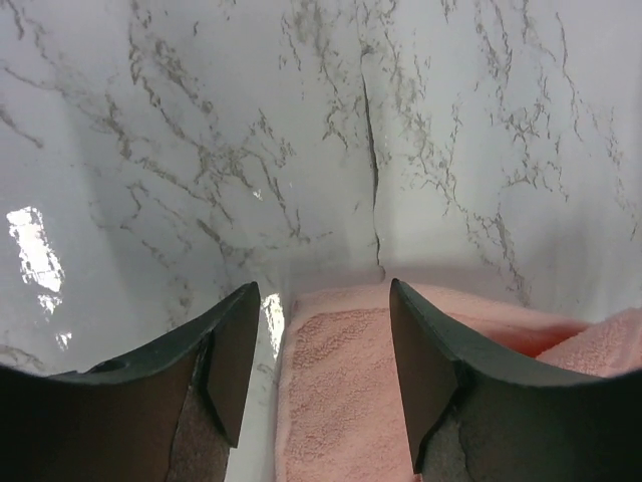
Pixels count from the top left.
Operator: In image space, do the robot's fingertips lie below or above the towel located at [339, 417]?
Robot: Above
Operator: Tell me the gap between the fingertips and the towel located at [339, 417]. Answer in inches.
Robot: Around 3.1 inches
